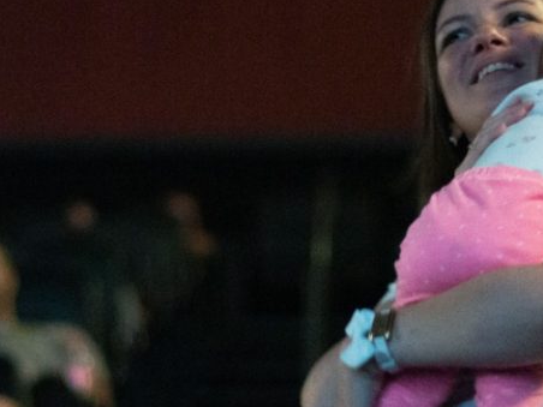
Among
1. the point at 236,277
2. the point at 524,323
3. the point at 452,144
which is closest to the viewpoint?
the point at 524,323

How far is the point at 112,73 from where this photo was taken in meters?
10.2

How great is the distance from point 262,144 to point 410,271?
8.39 m

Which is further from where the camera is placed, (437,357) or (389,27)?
(389,27)

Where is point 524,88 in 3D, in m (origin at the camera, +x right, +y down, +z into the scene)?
(0.21, -0.10, 1.71)

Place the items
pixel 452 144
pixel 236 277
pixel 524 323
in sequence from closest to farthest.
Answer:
pixel 524 323, pixel 452 144, pixel 236 277

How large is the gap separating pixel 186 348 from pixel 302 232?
208 centimetres

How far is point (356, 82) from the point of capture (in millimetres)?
10042

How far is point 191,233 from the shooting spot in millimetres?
9036

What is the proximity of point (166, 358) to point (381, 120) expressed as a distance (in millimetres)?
3146

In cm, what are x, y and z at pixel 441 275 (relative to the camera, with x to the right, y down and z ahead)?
(14, 6, 163)

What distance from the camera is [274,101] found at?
33.1 feet

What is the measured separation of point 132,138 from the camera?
10.1m

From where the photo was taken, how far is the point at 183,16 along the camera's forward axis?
400 inches

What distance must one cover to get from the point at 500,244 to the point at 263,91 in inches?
337

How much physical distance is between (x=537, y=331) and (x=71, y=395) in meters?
4.06

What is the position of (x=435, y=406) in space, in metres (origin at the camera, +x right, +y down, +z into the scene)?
(0.13, 0.16, 1.63)

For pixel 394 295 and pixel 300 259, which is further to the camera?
pixel 300 259

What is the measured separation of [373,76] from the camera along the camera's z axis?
10.00m

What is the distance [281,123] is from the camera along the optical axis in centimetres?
1008

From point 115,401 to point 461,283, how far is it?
4910 mm

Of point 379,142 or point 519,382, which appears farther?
point 379,142

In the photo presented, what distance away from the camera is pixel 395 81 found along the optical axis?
9977mm
